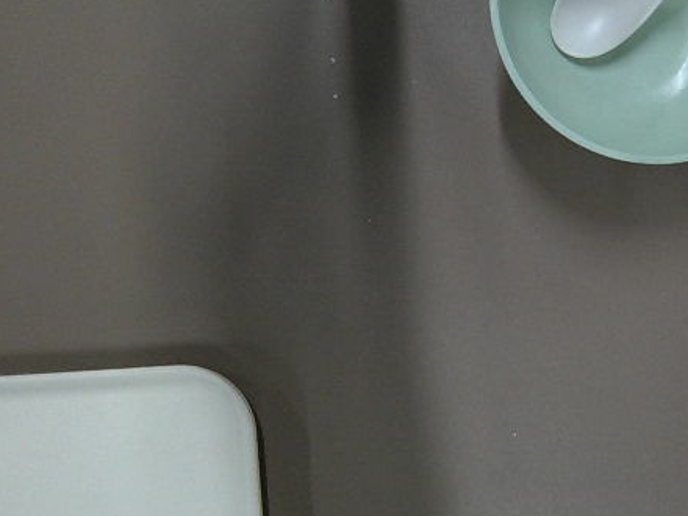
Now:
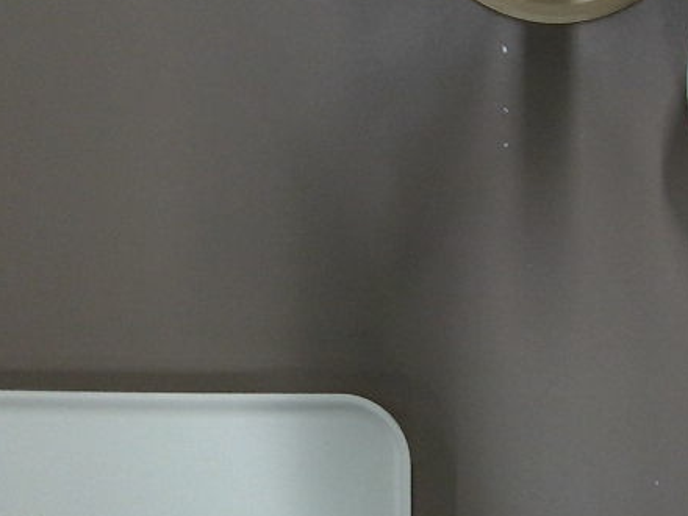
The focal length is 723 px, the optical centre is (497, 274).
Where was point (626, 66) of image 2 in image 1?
[454, 5]
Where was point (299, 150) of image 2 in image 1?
[123, 115]
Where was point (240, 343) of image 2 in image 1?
[76, 319]
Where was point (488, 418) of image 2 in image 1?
[338, 380]
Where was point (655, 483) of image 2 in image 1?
[515, 436]
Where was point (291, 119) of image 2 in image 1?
[113, 83]
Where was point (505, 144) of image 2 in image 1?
[335, 95]
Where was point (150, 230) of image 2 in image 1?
out of view
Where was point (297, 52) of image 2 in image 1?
[114, 13]
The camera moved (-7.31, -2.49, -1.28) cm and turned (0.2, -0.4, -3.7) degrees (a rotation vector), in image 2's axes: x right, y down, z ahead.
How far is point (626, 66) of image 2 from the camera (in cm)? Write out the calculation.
Match in image 1: (454, 5)
Lens distortion: small
Corrected for the turn = (454, 5) rotated by (-0.2, 0.4, 3.7) degrees = (476, 6)
Shift in x = 476 − 626 = -150 px
Pixels from centre = 476 − 497 = -21 px
Depth = (focal length × move right − pixels from centre × move ahead) / shift = (723 × (-7.31) − (-21) × (-1.28)) / (-150) = (-5285.13 − 26.88) / (-150) = -5312.01 / (-150) = 35.4 cm
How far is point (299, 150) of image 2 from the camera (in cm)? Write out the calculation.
Match in image 1: (123, 115)
Lens distortion: small
Corrected for the turn = (123, 115) rotated by (-0.2, 0.4, 3.7) degrees = (141, 95)
Shift in x = 141 − 299 = -158 px
Pixels from centre = 141 − 497 = -356 px
Depth = (focal length × move right − pixels from centre × move ahead) / shift = (723 × (-7.31) − (-356) × (-1.28)) / (-158) = (-5285.13 − 455.68) / (-158) = -5740.81 / (-158) = 36.3 cm
